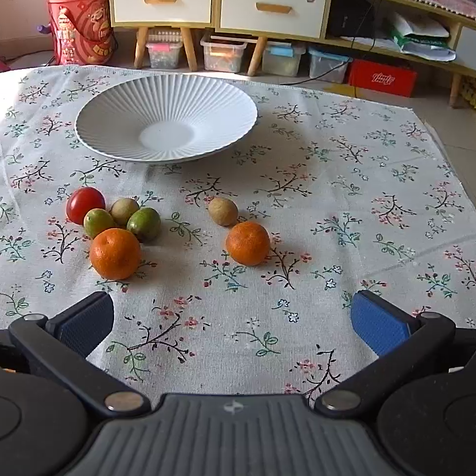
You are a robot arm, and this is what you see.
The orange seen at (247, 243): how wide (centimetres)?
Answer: 3.6 centimetres, roughly.
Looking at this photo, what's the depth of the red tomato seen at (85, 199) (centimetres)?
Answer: About 31.2 centimetres from the camera.
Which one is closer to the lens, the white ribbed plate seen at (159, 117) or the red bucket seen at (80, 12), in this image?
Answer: The white ribbed plate is nearer the lens.
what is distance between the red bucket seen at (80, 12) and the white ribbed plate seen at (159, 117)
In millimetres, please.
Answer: About 1032 millimetres, straight-line.
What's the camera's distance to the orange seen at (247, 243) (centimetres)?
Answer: The camera is 29.2 centimetres from the orange seen at (247, 243).
